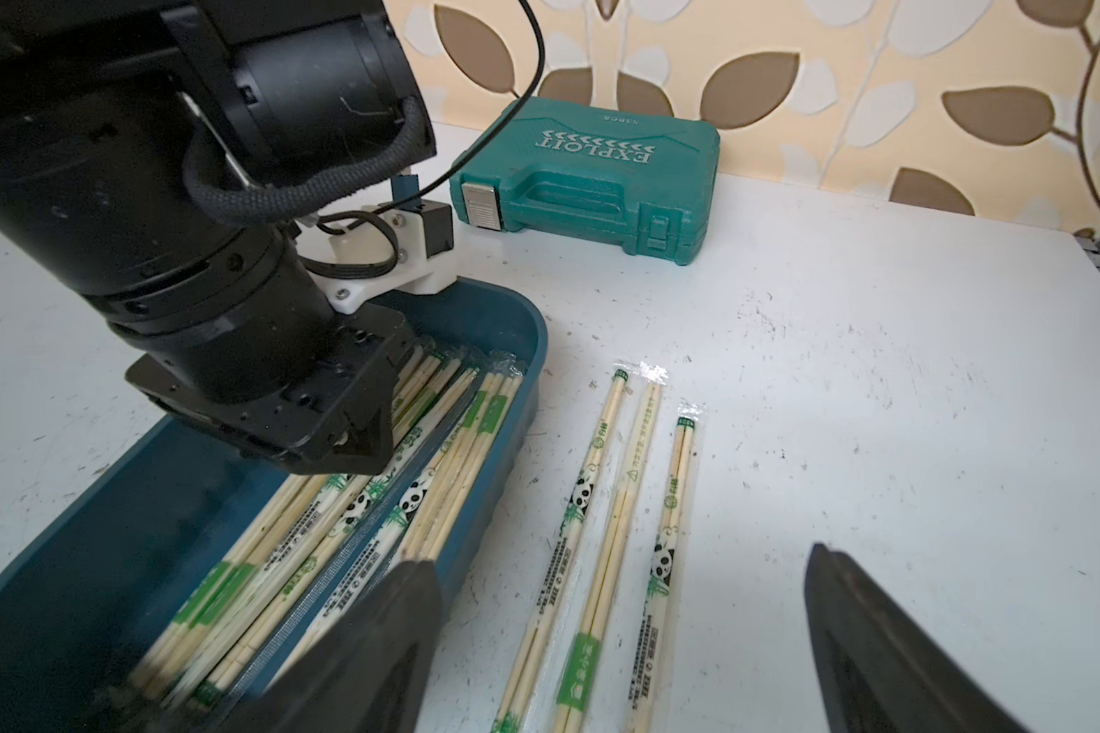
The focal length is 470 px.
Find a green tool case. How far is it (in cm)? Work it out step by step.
Position in the image: (591, 174)
Edges: (479, 152), (712, 197)
Size in pixels = √((712 − 479)² + (197 − 152)²) = 237 px
Real size ≈ 23.1 cm
Depth = focal length × real size / size in pixels = 470 × 23.1 / 237 = 45.8 cm
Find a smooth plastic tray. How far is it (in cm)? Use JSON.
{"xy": [66, 621], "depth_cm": 20.2}
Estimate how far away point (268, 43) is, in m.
0.133
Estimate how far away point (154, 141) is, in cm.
13.2
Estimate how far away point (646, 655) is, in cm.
23.1
